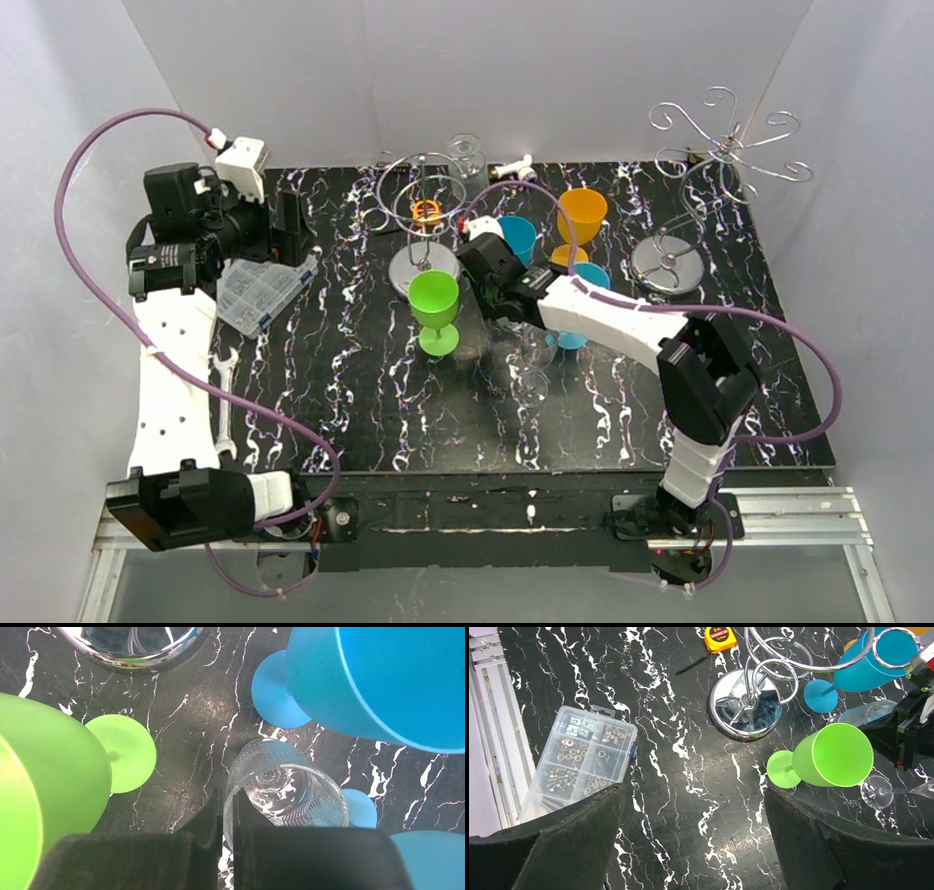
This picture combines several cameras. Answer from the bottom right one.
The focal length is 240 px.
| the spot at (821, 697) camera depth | 0.487 m |
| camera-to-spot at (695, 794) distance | 0.438 m |
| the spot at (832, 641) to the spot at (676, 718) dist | 0.388 m |
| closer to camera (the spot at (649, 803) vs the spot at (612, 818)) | The spot at (612, 818) |
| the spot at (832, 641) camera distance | 0.517 m |
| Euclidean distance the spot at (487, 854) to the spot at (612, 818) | 0.078 m |
